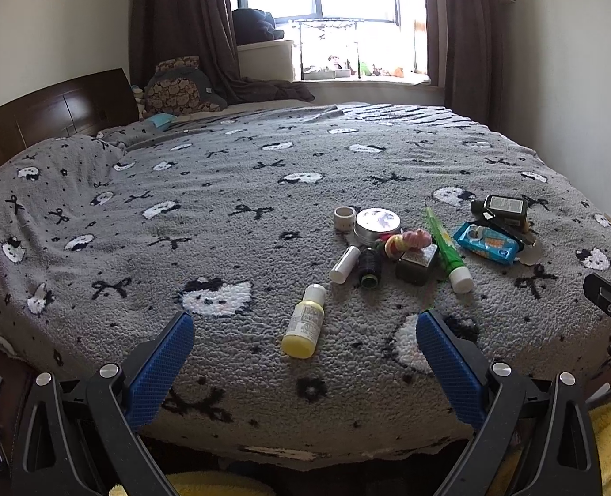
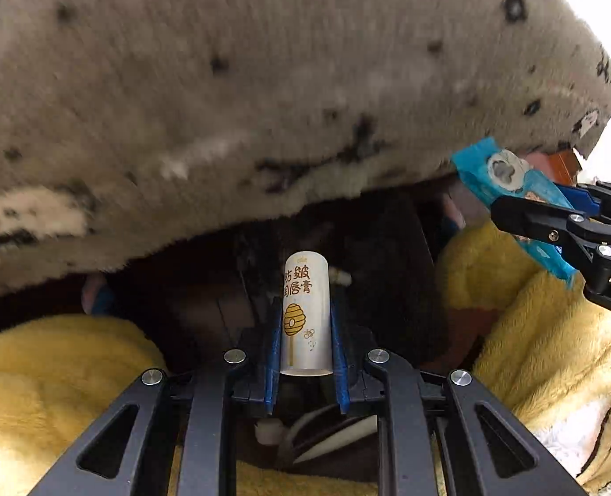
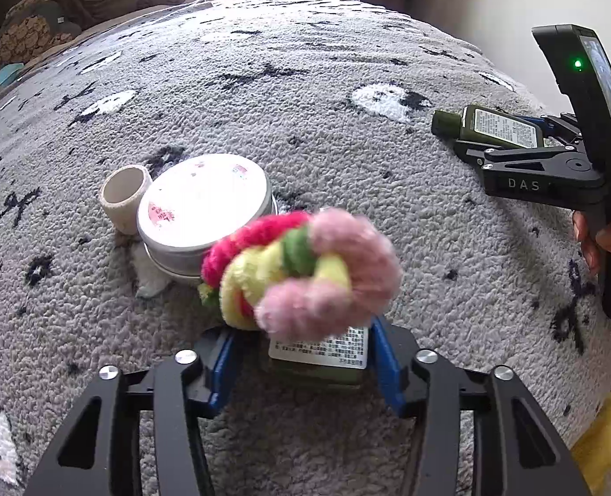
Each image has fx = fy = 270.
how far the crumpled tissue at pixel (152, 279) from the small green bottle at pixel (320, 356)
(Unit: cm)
Around 8.9 cm.
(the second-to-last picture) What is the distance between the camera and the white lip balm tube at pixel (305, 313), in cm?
I'd estimate 10.2 cm.
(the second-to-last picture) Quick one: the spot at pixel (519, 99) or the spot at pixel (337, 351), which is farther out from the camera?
The spot at pixel (519, 99) is further.
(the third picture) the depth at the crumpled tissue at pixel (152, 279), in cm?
That's 11.9 cm.
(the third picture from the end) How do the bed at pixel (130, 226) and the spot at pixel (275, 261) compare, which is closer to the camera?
Going with the spot at pixel (275, 261).
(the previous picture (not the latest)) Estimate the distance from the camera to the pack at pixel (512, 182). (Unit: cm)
Roughly 11.9 cm from the viewpoint.
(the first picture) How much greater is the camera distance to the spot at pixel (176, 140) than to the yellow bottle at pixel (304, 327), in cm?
74.7 cm, approximately.
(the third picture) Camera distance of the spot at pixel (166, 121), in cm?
It's roughly 19.0 cm from the lens.
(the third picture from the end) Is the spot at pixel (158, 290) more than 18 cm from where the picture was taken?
yes
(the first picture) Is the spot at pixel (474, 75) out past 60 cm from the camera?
yes
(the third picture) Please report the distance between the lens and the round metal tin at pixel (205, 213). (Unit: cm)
The depth is 11.1 cm.
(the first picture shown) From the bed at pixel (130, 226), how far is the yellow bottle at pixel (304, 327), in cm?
Somewhere around 44.4 cm.
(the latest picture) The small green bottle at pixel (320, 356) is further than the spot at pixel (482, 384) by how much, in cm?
The small green bottle at pixel (320, 356) is 2.6 cm farther back.
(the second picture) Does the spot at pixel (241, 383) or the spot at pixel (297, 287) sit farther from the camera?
I'd go with the spot at pixel (297, 287).
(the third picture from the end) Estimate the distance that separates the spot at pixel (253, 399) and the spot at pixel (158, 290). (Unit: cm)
Just about 20.0 cm.
